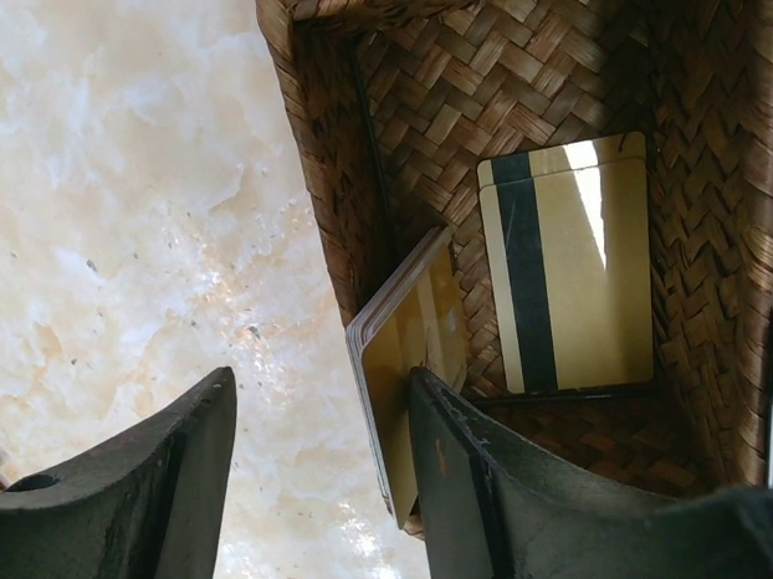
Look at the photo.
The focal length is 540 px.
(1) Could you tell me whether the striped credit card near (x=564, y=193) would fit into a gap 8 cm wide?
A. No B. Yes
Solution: B
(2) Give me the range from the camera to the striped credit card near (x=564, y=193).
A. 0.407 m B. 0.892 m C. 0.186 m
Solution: C
